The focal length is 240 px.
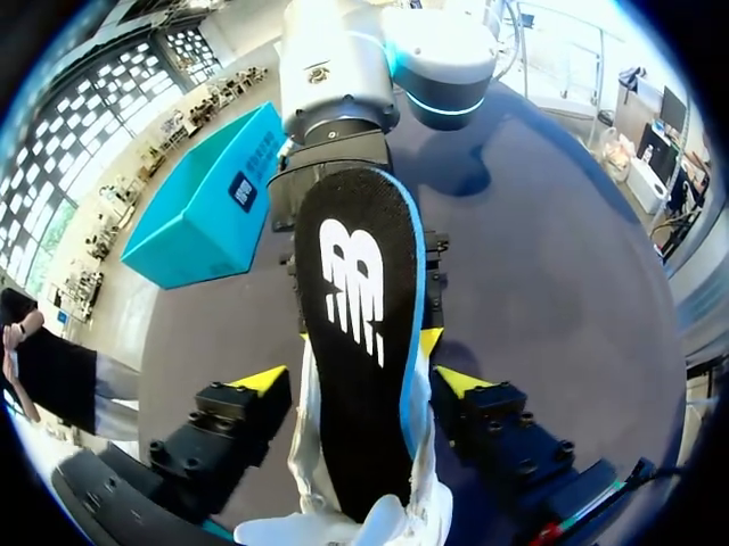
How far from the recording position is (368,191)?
3.17 inches

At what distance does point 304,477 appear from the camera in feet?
0.323

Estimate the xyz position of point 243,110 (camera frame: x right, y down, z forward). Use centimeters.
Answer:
(-267.6, -377.6, 394.4)

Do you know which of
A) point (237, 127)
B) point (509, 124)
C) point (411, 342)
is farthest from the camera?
point (237, 127)

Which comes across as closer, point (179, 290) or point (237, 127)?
point (179, 290)

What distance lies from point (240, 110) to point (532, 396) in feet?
20.847

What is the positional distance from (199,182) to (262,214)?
0.354m

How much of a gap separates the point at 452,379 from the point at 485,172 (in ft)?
1.065

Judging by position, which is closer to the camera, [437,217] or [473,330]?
[473,330]

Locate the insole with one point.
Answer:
[359,317]

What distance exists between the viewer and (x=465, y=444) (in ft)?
0.204

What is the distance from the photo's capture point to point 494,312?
8.34 inches

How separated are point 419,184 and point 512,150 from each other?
0.622 feet

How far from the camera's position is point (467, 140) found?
0.346 meters

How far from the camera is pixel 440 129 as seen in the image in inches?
9.99

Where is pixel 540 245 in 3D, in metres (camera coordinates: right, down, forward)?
(0.209, -0.040, 0.225)

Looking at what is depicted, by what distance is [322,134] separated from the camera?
0.145 m

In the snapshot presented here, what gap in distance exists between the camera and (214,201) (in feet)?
0.898

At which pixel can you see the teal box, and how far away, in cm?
(211, 192), 26.7 cm
